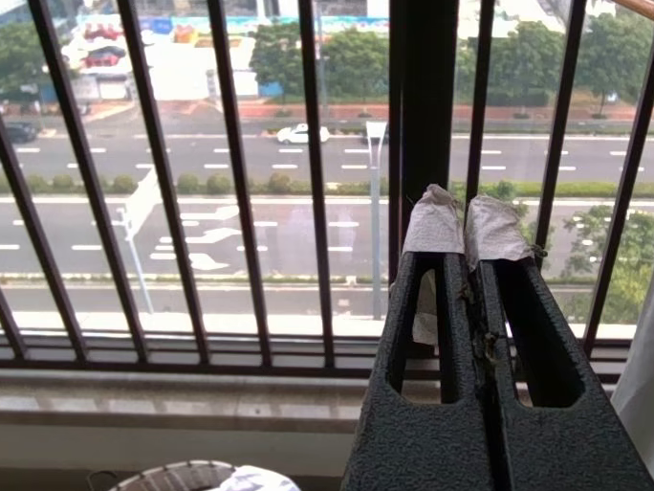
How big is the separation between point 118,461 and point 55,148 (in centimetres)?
67.4

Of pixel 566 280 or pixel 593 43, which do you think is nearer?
pixel 593 43

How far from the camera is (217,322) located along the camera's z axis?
128.0cm

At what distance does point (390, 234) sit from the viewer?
109.4 centimetres

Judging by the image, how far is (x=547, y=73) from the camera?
0.88 metres

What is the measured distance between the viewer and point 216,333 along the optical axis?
1291mm

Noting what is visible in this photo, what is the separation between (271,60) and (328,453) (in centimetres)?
77.3

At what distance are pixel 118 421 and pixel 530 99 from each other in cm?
97.2

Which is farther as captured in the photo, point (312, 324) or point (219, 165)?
point (312, 324)

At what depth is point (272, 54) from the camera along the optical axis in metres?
0.92

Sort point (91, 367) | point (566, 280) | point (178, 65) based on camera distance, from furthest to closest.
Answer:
1. point (91, 367)
2. point (566, 280)
3. point (178, 65)

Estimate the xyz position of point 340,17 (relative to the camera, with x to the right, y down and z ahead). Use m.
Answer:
(0.021, -0.322, 0.884)

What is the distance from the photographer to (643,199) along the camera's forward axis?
98.3cm

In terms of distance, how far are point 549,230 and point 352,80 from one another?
0.41m

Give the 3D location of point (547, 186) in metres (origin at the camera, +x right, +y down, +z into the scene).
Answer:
(0.354, -0.096, 0.967)

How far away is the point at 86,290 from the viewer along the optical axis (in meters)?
1.27

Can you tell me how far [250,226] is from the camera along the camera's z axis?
108.3cm

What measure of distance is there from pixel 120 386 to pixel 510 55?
974 millimetres

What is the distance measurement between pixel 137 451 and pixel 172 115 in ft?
2.36

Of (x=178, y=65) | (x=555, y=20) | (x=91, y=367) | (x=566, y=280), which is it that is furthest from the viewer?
(x=91, y=367)

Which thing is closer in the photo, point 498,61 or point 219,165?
point 498,61

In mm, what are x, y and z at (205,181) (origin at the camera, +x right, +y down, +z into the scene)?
(-198, -107, 1069)

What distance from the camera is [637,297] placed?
3.676 feet
